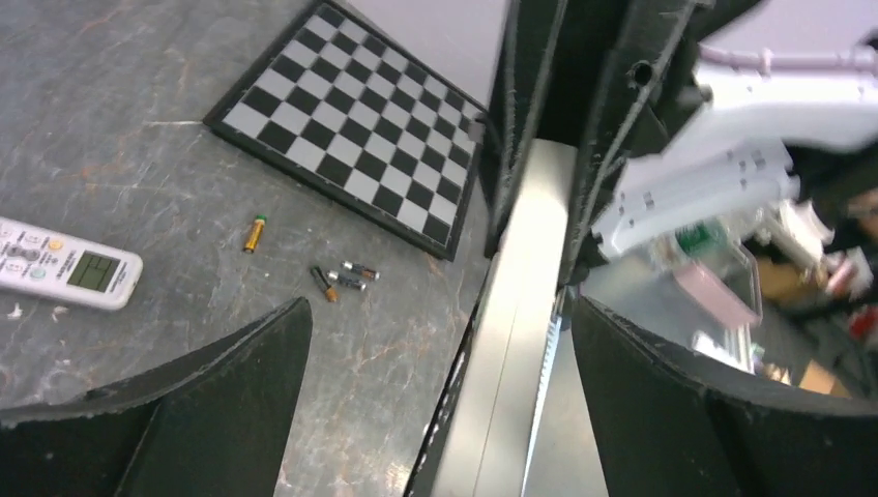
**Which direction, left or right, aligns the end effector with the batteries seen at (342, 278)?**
Left

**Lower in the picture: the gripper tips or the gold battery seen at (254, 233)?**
The gripper tips

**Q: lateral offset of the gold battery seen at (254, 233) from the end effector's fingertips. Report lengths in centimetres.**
19.1 centimetres to the left

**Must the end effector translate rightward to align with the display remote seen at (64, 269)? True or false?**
False

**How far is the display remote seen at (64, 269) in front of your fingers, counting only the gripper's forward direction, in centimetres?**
12.7 centimetres

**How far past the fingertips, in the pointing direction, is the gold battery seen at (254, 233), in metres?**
0.220 metres

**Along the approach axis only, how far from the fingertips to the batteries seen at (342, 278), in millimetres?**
202 millimetres

